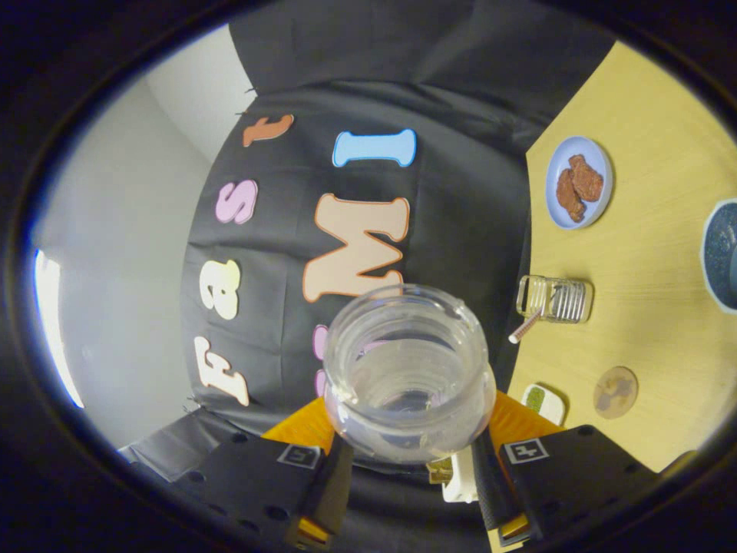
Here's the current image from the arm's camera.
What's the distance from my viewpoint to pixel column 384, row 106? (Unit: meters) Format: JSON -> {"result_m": 0.734}
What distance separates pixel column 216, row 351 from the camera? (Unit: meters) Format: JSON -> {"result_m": 0.864}
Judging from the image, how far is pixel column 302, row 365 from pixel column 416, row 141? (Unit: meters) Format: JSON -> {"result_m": 0.934}
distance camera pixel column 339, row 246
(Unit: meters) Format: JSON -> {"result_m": 0.760}
